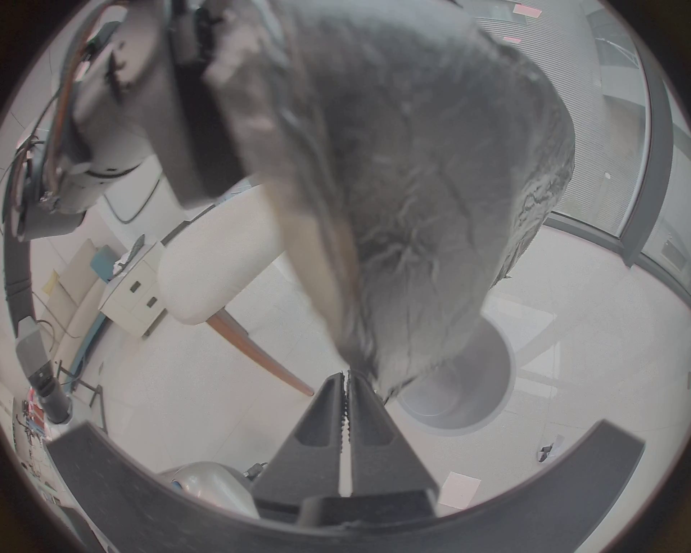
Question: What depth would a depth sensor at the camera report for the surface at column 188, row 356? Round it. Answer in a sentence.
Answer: The photo places the surface at column 188, row 356 at a depth of 26 inches.

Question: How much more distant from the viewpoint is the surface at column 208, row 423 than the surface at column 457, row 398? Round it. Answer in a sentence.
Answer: Behind the surface at column 457, row 398, at a greater camera distance, sits the surface at column 208, row 423, by 4 inches.

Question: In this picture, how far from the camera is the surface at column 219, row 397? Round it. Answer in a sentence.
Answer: Judging by eye, the surface at column 219, row 397 is 20 inches from the camera.

